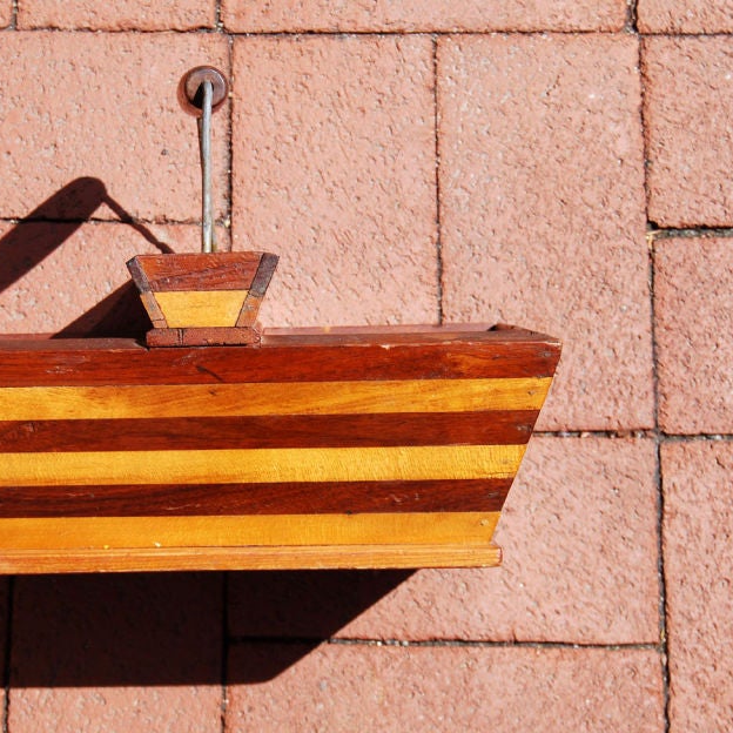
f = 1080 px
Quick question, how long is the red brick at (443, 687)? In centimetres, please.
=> It's about 20.4 cm long.
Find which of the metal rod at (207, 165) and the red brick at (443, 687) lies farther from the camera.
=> The red brick is the more distant one.
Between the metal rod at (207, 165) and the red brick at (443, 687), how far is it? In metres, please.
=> Approximately 0.270 m.
